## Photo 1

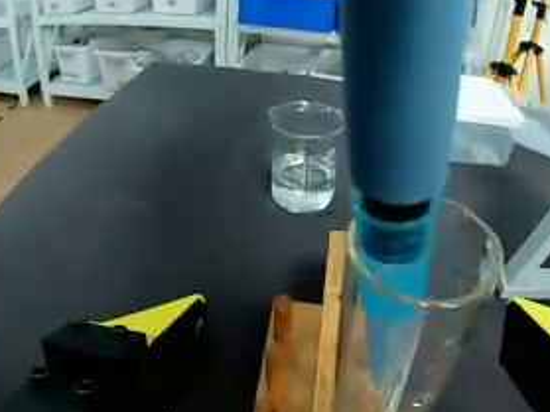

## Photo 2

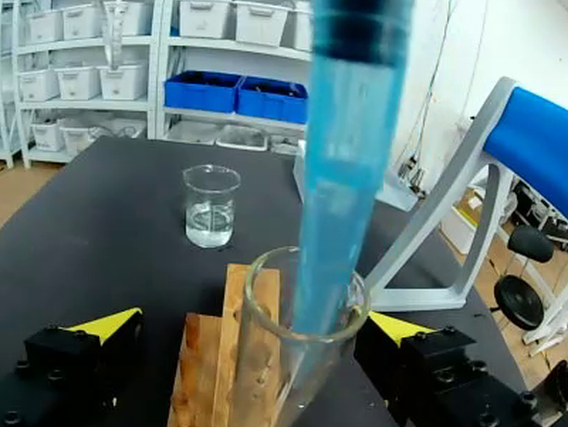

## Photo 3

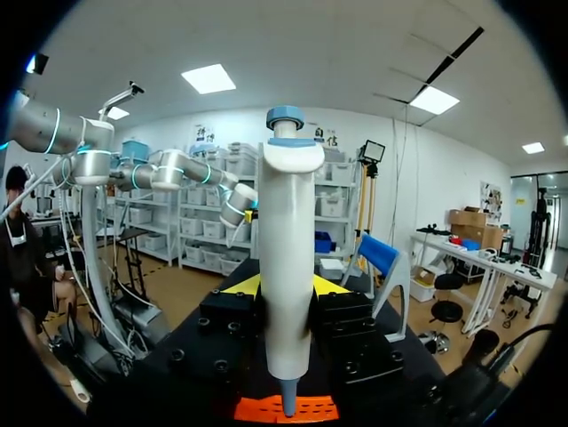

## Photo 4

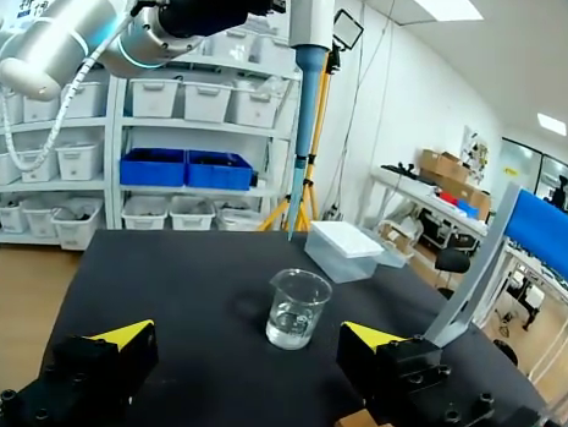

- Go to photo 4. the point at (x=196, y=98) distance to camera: 1.325 m
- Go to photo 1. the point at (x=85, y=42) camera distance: 2.155 m
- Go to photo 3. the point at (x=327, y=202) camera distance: 2.103 m
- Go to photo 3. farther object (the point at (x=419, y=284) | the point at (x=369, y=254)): The point at (x=419, y=284)
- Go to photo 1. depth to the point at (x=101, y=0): 1.771 m
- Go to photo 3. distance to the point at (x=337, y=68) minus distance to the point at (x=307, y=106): -1.049 m
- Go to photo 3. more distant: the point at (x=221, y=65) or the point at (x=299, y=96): The point at (x=299, y=96)
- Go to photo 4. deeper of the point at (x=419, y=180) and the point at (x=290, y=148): The point at (x=419, y=180)
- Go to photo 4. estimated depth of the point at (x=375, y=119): 2.595 m
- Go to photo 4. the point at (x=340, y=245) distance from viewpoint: 0.443 m
